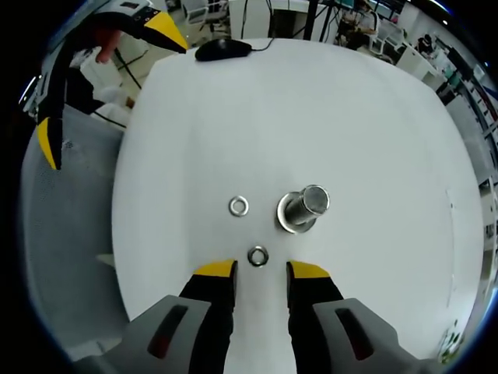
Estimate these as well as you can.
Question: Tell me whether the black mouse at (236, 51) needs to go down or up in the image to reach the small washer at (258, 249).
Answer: down

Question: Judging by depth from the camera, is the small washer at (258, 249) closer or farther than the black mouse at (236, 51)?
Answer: closer

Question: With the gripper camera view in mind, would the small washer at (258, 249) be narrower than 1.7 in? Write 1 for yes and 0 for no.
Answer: 1

